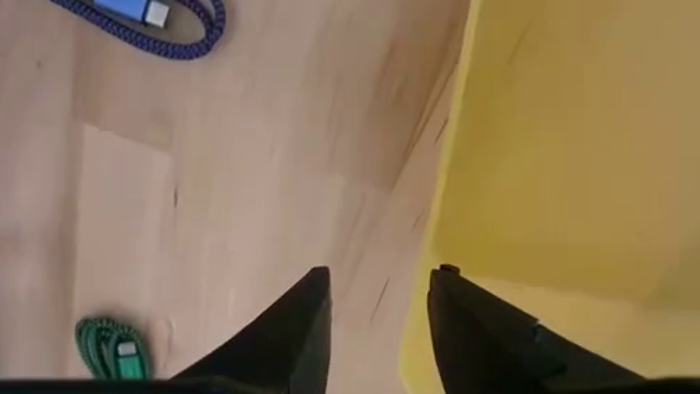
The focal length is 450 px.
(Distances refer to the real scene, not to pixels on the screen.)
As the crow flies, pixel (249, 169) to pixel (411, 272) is 8.1 cm.
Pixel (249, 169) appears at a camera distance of 18.7 cm.
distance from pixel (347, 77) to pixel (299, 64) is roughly 1.8 cm
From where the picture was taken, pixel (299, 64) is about 16.6 cm away.
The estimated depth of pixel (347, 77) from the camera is 16.5 cm.
